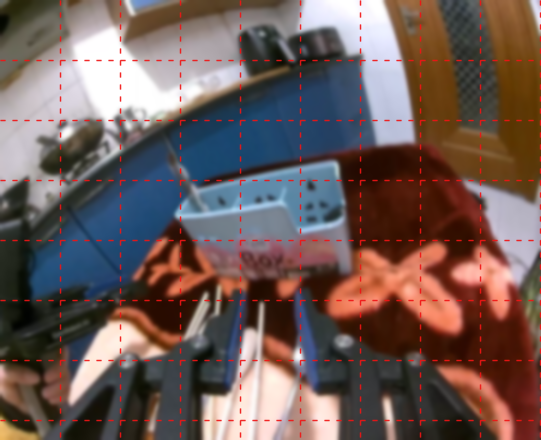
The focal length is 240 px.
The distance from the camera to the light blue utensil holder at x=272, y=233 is 24.6 centimeters.
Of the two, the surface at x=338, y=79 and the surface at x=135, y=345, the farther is the surface at x=338, y=79.
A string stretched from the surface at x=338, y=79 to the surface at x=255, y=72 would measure 45.0 centimeters.
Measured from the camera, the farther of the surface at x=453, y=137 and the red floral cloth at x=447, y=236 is the surface at x=453, y=137.
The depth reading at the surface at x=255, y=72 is 113.1 centimeters.
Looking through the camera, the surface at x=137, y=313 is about 31.7 centimeters away.
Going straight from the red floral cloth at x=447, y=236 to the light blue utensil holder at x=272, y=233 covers 21.7 centimeters.
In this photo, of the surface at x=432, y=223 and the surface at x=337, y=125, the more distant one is the surface at x=337, y=125.
